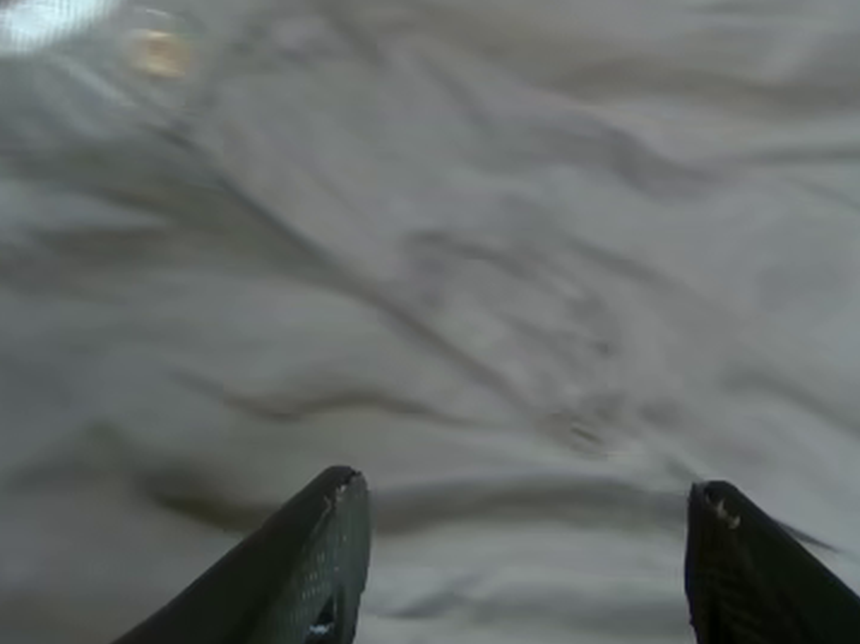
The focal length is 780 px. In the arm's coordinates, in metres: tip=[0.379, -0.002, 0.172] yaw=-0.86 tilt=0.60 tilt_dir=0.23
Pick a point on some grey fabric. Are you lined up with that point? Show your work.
Grey fabric: pixel (671, 169)
Going straight down, the gripper lands at: (371, 364)
Error right in the picture ≈ 0.112 m
Error up in the picture ≈ 0.072 m
Picture right, in the arm's axes = (cos(yaw), sin(yaw)) = (cos(-0.86), sin(-0.86)) = (0.652, -0.758)
Picture up, in the arm's axes = (-sin(yaw), cos(yaw)) = (0.758, 0.652)
Move = error right × picture right + error up × picture up = 0.112 × (0.652, -0.758) + 0.072 × (0.758, 0.652) = (0.128, -0.038) m
New position = tip + move = (0.379, -0.002) + (0.128, -0.038) = (0.507, -0.040) m
Length of the move = √(0.128² + (-0.038)²) = 0.134 m
Lined up (within 0.02 m)? 0.134 ≥ 0.02, so no
